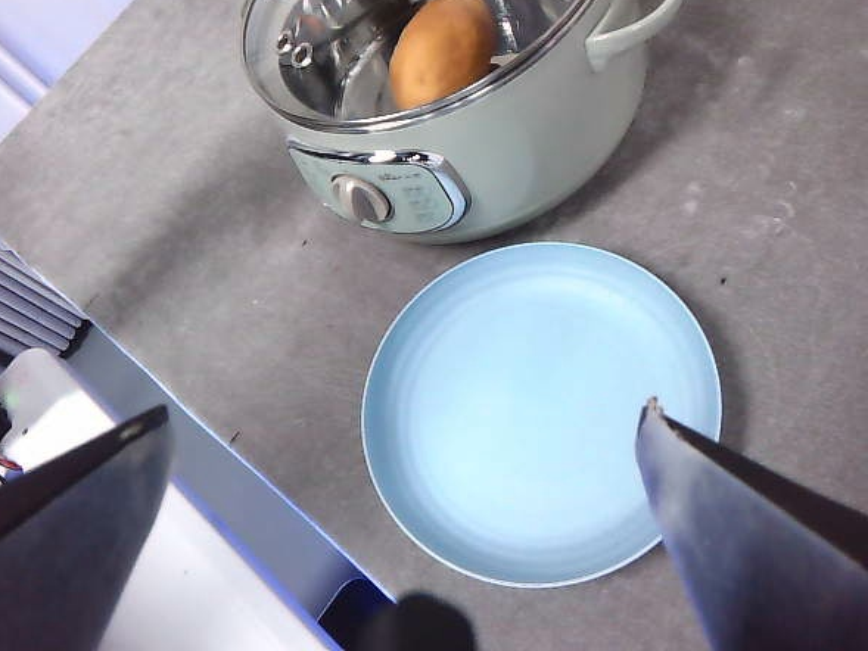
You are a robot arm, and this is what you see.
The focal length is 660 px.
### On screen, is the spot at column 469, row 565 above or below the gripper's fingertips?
Below.

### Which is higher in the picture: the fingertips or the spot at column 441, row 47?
The spot at column 441, row 47.

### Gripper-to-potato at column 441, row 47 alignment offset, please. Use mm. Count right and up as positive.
(22, 66)

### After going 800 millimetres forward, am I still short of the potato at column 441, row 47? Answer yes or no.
No.

